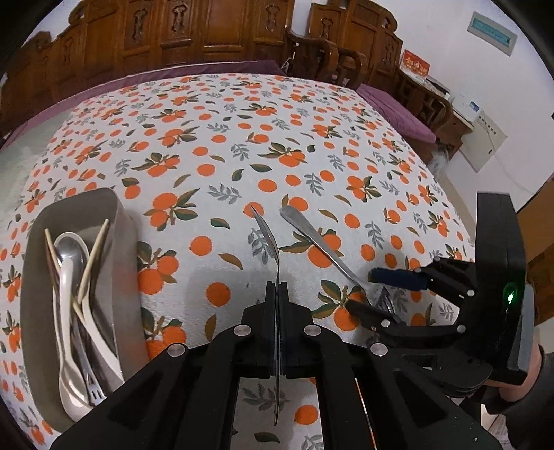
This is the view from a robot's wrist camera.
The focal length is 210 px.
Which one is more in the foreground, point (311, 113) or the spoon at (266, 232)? the spoon at (266, 232)
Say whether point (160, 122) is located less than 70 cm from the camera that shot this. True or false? true
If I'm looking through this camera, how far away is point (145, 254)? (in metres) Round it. around 0.17 m
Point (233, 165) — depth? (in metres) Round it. around 0.25 m
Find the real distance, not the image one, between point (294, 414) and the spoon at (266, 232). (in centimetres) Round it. around 17 cm
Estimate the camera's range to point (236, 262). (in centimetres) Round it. around 19 cm
